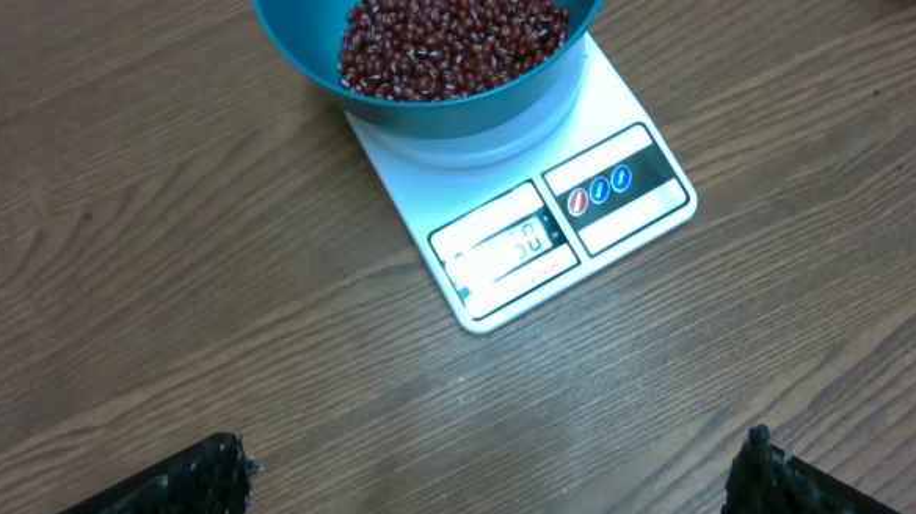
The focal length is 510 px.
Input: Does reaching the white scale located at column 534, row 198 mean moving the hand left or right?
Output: Right
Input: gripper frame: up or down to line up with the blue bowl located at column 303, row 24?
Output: Up
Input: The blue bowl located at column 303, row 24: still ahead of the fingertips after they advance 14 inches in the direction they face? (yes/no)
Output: No
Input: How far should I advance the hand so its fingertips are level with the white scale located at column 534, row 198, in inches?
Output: 8.1 inches
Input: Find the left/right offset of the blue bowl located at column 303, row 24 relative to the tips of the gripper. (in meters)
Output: 0.097 meters left
